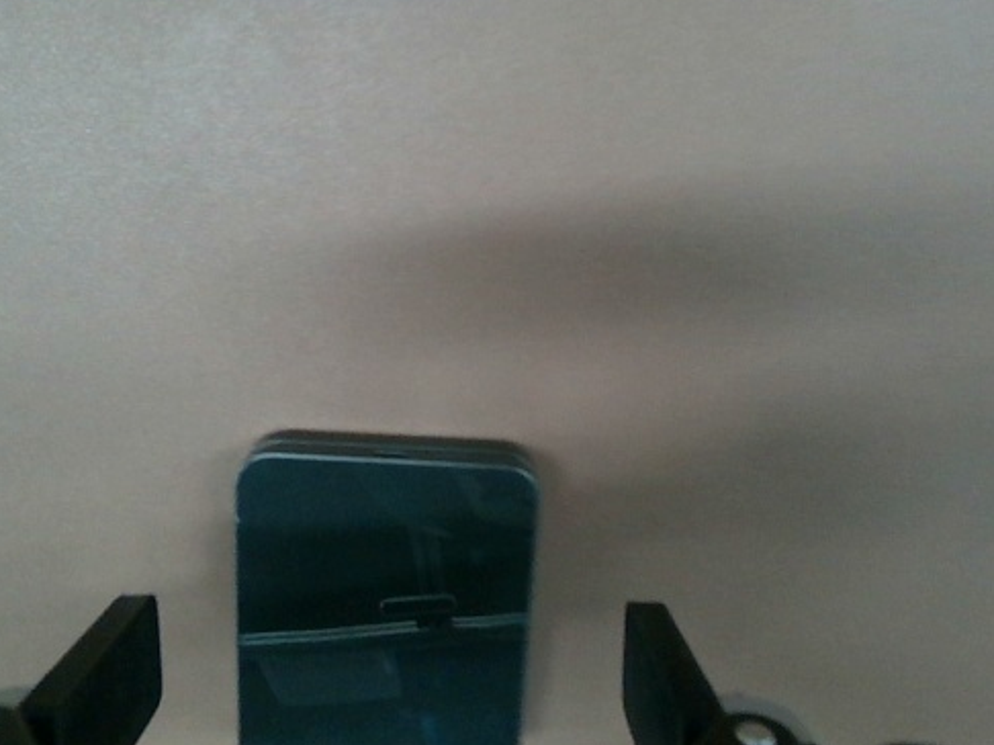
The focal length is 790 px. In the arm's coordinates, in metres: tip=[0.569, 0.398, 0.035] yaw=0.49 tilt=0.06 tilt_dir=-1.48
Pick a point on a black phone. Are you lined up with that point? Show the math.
Black phone: pixel (385, 627)
Going straight down, the gripper lands at: (405, 573)
Gap right in the picture: about -0.005 m
Gap up in the picture: about -0.014 m
Picture right, in the arm's axes = (cos(yaw), sin(yaw)) = (cos(0.49), sin(0.49)) = (0.882, 0.471)
Picture up, in the arm's axes = (-sin(yaw), cos(yaw)) = (-0.471, 0.882)
Move = gap right * picture right + gap up * picture up = -0.005 * (0.882, 0.471) + (-0.014) * (-0.471, 0.882) = (0.002, -0.015) m
Target = tip + move = (0.569, 0.398) + (0.002, -0.015) = (0.571, 0.383) m
Distance to move = sqrt(0.002^2 + (-0.015)^2) = 0.015 m
Lined up (within 0.02 m)? 0.015 < 0.02, so yes
